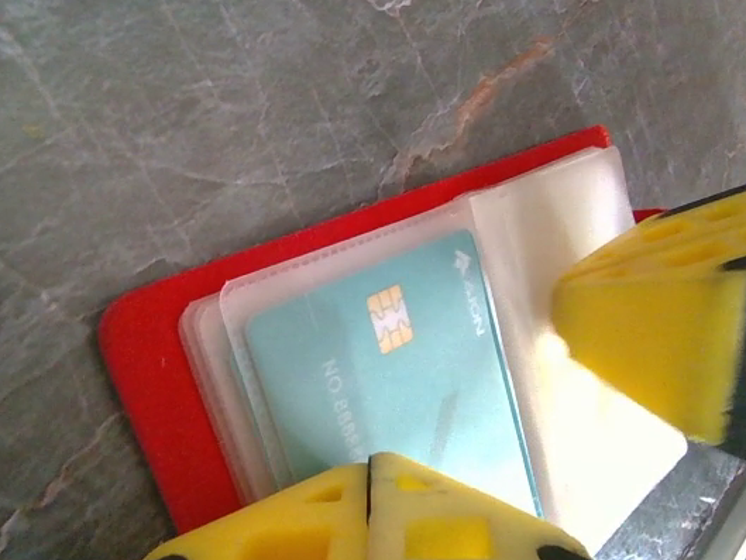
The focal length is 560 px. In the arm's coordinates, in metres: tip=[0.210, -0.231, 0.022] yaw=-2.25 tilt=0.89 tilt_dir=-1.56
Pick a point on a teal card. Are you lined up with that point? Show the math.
Teal card: at (392, 364)
Where the gripper would land if lowered straight down: (326, 469)
Gap right in the image: about 0.006 m
Gap up in the image: about 0.020 m
Image right, in the arm's axes = (cos(yaw), sin(yaw)) = (cos(-2.25), sin(-2.25)) = (-0.628, -0.778)
Image up, in the arm's axes = (-sin(yaw), cos(yaw)) = (0.778, -0.628)
Move = gap right * image right + gap up * image up = 0.006 * (-0.628, -0.778) + 0.020 * (0.778, -0.628) = (0.012, -0.017) m
New position = tip + move = (0.210, -0.231) + (0.012, -0.017) = (0.222, -0.248) m
Length of the move = sqrt(0.012^2 + (-0.017)^2) = 0.021 m
Lined up (within 0.02 m)? 0.021 >= 0.02, so no
